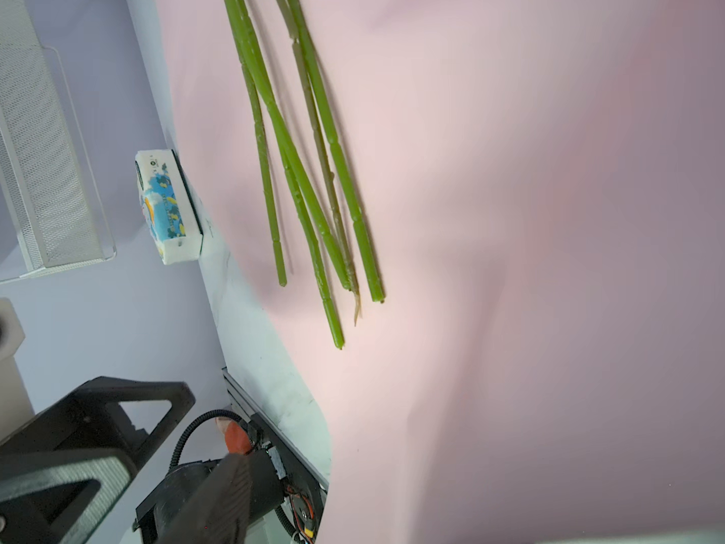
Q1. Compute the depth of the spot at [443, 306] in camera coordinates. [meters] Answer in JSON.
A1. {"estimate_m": 0.130}

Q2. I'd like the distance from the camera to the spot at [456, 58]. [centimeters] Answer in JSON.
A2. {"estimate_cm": 10.0}

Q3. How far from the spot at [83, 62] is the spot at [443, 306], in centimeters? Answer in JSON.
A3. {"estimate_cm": 71.9}

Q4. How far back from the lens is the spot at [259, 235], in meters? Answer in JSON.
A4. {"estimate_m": 0.280}

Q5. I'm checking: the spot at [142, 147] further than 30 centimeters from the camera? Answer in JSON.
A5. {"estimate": true}

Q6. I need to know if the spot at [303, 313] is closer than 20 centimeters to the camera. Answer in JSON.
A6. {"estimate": false}

